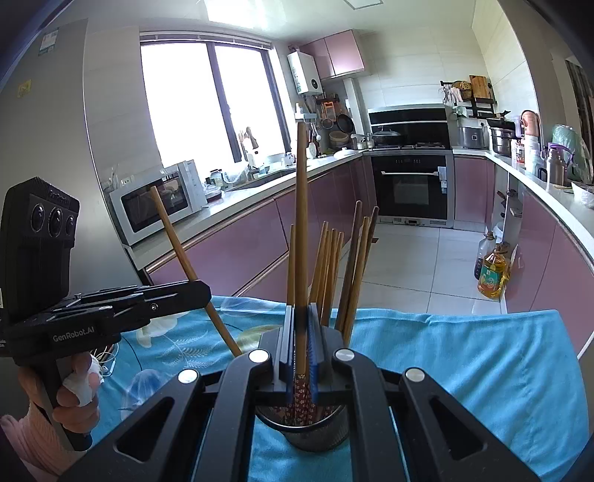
Question: farther from camera: point x=270, y=388 or point x=443, y=112?
Answer: point x=443, y=112

Question: In terms of distance to the camera, which is greater: point x=206, y=405 or point x=279, y=306?
Answer: point x=279, y=306

Question: Let me know whether point x=144, y=342 is farther from the camera than 30 cm. Reply YES or NO.
Answer: YES

